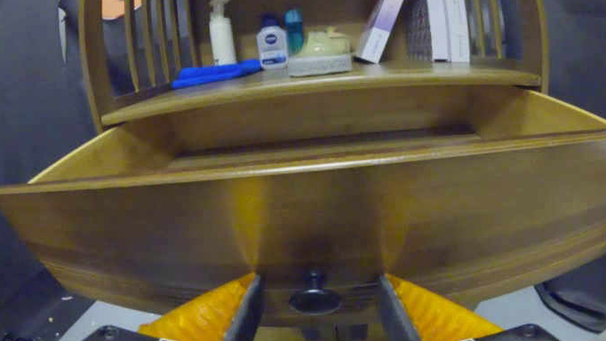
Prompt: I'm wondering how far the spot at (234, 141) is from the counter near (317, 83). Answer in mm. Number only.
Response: 237

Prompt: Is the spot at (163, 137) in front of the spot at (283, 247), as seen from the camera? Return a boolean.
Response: False

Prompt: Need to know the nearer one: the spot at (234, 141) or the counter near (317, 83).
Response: counter near (317, 83)

